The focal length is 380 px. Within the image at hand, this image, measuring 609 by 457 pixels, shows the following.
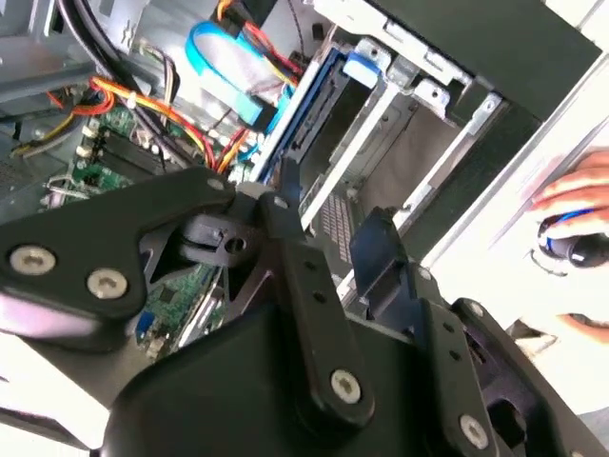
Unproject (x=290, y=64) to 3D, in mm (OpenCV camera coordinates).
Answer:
(-7, -97, 224)

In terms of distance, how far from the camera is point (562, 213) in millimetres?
355

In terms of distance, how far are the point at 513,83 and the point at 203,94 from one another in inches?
10.29

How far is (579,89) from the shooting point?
1.075ft

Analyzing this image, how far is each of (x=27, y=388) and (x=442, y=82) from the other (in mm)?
186

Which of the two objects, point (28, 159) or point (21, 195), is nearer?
point (21, 195)

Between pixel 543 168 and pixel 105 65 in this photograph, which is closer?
pixel 105 65

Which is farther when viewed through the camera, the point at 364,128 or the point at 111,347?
the point at 364,128

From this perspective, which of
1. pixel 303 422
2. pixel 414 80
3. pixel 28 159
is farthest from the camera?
pixel 28 159

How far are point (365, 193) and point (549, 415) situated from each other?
0.893 feet

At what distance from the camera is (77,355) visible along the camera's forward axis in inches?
2.47

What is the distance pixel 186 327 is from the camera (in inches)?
14.74

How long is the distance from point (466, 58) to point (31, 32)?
9.28 inches

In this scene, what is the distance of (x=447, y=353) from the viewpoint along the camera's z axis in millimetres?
85

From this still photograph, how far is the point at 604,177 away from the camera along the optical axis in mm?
330

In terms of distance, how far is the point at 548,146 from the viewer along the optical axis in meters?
0.351

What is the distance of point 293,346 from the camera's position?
70mm

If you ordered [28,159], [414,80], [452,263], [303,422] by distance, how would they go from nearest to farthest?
[303,422], [414,80], [28,159], [452,263]

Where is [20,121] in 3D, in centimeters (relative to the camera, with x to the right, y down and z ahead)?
(-26.2, -9.7, 34.5)

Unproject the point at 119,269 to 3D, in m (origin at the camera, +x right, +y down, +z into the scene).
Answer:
(-0.034, 0.008, 0.069)

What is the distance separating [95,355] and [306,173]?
0.520 ft

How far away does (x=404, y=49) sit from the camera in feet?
0.531

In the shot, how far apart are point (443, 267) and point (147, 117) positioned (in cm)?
33.1
